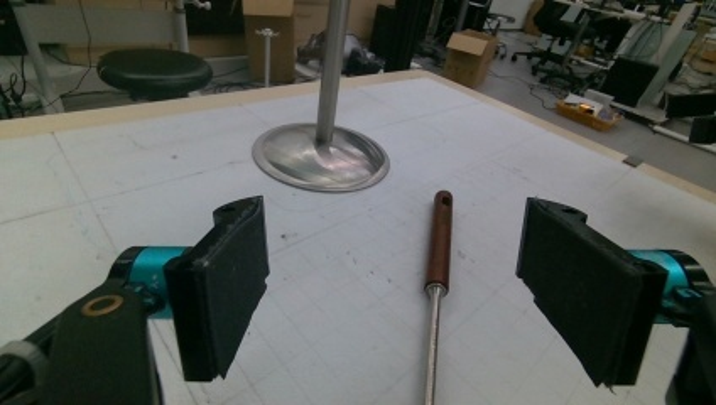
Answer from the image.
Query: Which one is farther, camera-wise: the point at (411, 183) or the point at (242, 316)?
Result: The point at (411, 183).
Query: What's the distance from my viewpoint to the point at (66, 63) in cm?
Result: About 200.3 cm.
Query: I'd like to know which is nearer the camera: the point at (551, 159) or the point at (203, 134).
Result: The point at (203, 134).
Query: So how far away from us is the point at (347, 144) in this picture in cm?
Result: About 42.2 cm.
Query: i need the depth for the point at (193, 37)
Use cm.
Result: About 232.0 cm.
